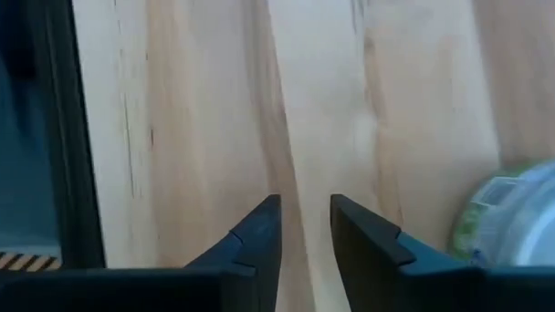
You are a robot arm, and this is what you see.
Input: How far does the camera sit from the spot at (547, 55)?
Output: Approximately 12.3 centimetres.
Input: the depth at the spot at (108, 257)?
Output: 14.3 centimetres from the camera.
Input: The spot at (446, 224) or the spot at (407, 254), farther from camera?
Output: It would be the spot at (446, 224).
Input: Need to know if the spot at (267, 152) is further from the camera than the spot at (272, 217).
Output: Yes
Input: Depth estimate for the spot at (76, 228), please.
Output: Approximately 14.2 centimetres.
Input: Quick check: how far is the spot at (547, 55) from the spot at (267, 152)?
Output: Around 12.7 centimetres.
